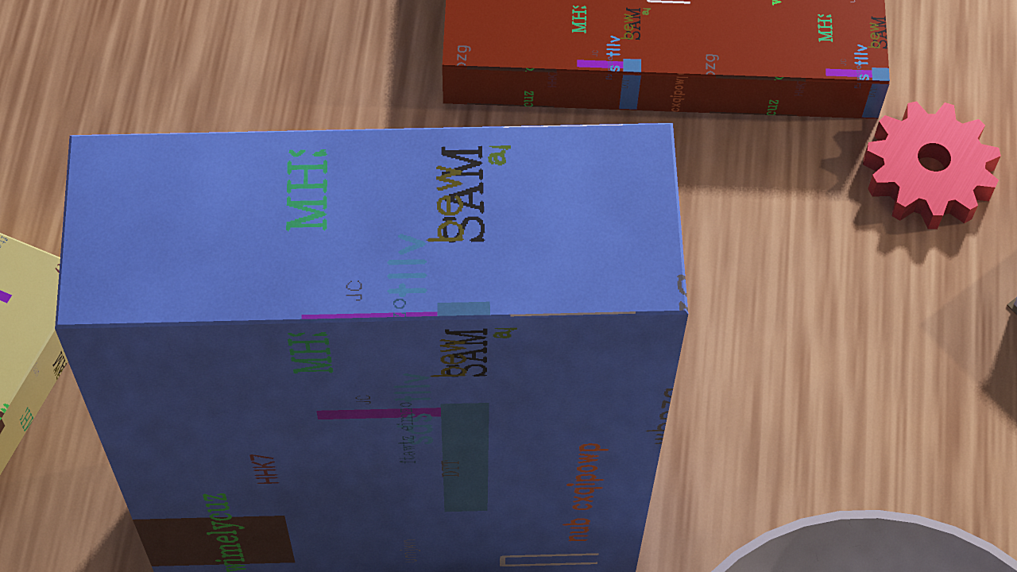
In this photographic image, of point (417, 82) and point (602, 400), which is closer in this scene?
point (602, 400)

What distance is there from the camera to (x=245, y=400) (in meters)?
0.581

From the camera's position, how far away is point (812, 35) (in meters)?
0.816

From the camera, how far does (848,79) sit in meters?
0.807

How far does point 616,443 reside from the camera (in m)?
0.617

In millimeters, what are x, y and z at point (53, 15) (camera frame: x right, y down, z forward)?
(-187, -111, 847)

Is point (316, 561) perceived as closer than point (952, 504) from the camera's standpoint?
Yes

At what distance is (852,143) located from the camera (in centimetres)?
82.4

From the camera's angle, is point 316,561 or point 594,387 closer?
point 594,387

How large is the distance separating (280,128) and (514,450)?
0.251 m

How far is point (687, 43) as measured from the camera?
81.4 centimetres

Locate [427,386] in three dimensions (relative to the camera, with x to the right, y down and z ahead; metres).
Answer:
(-0.023, 0.028, 0.576)

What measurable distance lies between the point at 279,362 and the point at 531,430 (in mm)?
86

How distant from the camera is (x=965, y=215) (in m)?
0.803

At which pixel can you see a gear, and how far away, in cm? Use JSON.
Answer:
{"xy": [924, 183], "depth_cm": 80.3}

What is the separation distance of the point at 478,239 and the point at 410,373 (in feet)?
0.148

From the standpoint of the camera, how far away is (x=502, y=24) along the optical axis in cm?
81.6

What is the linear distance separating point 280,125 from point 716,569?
26.3 centimetres
